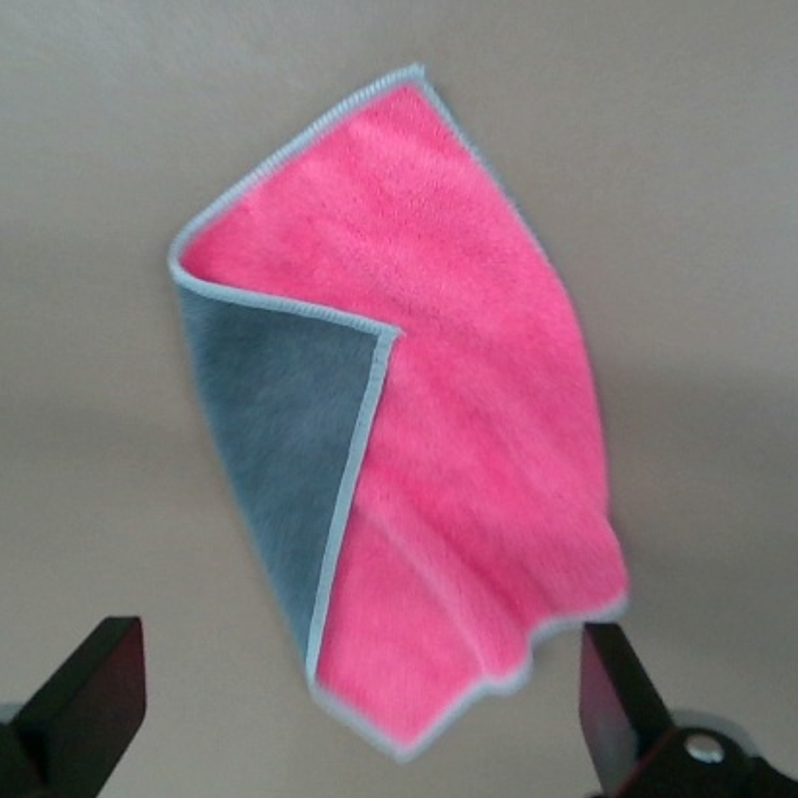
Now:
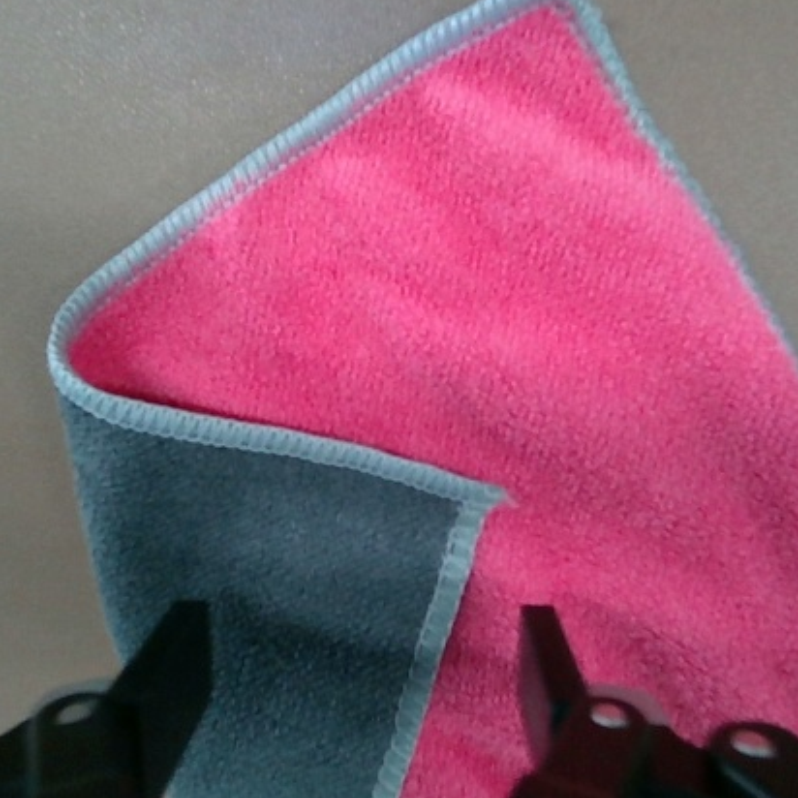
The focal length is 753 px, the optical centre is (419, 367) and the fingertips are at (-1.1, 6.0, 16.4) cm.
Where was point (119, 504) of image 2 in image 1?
[207, 338]
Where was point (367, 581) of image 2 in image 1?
[333, 378]
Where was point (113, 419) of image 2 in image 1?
[204, 293]
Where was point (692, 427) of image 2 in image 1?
[495, 293]
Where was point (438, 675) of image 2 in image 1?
[372, 427]
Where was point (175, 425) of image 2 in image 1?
[234, 296]
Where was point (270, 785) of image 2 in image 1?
[286, 487]
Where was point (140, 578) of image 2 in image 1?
[219, 378]
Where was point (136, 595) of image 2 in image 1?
[217, 387]
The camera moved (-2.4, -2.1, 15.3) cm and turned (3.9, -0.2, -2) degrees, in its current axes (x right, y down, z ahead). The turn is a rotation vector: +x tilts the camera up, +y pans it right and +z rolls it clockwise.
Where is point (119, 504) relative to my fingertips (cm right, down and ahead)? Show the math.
In image 1: (207, 338)
Lens distortion: small
Without the rotation = (207, 338) rotated by (-3.9, 0.2, 2) degrees = (210, 382)
Disparity in y = 382 - 504 = -122 px
Pixels from centre = 382 - 367 = 15 px
Depth = (focal length * move down - pixels from centre * move ahead) / disparity = (753 * (-2.1) - 15 * 15.3) / (-122) = (-1581.3 - 229.5) / (-122) = -1810.8 / (-122) = 14.8 cm
Right of the camera = (x - centre x) * depth / focal length = (119 - 419) * 14.8 / 753 = -5.9 cm
Down from the camera = (y - centre y) * depth / focal length = (504 - 367) * 14.8 / 753 = 2.7 cm
From the fingertips = (right, down, depth) - fingertips = (-5.9, 2.7, 14.8) - (-1.1, 6.0, 16.4) = (-4.8, -3.3, -1.6) cm
Would the fingertips close on that exact spot? no
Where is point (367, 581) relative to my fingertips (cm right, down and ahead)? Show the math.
In image 1: (333, 378)
Lens distortion: small
Without the rotation = (333, 378) rotated by (-3.9, 0.2, 2) degrees = (334, 426)
Disparity in y = 426 - 581 = -155 px
Pixels from centre = 426 - 367 = 59 px
Depth = (focal length * move down - pixels from centre * move ahead) / disparity = (753 * (-2.1) - 59 * 15.3) / (-155) = (-1581.3 - 902.7) / (-155) = -2484 / (-155) = 16.0 cm
Right of the camera = (x - centre x) * depth / focal length = (367 - 419) * 16.0 / 753 = -1.1 cm
Down from the camera = (y - centre y) * depth / focal length = (581 - 367) * 16.0 / 753 = 4.5 cm
From the fingertips = (right, down, depth) - fingertips = (-1.1, 4.5, 16.0) - (-1.1, 6.0, 16.4) = (0.0, -1.5, -0.4) cm
Would the fingertips close on that exact spot? maybe
